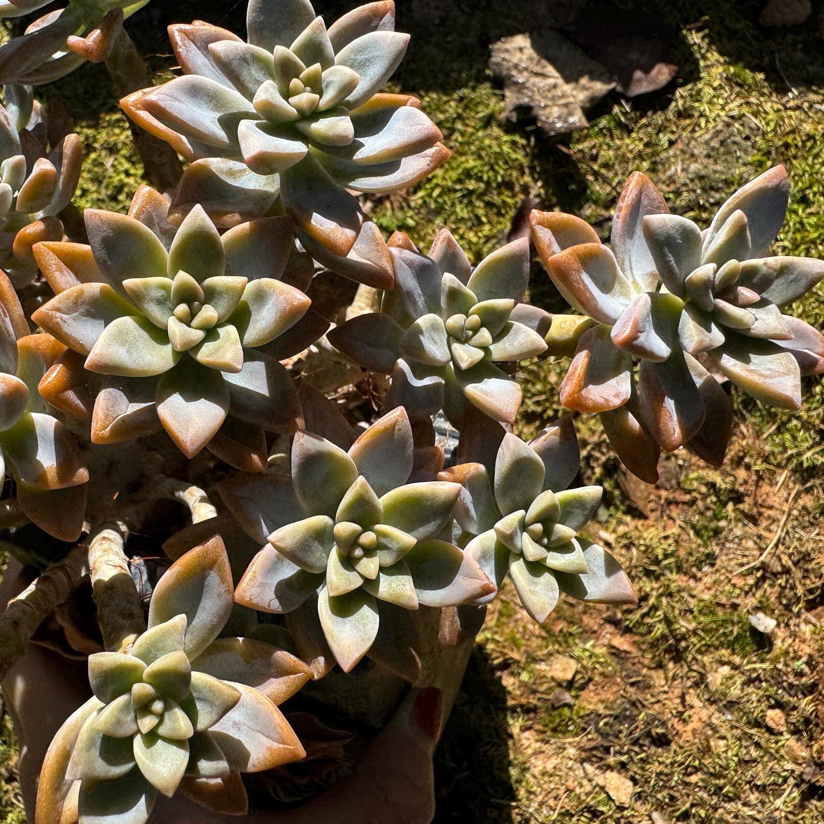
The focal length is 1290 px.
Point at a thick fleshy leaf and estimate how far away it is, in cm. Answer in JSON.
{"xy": [196, 594], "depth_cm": 29.6}
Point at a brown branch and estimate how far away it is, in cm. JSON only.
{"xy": [143, 142], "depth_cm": 36.2}
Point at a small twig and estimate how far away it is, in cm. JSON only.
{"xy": [114, 589], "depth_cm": 33.0}
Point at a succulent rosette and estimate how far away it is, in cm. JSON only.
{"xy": [178, 328], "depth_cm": 29.2}
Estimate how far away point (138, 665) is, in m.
0.285
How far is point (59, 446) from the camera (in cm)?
30.5
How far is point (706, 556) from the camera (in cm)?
48.5
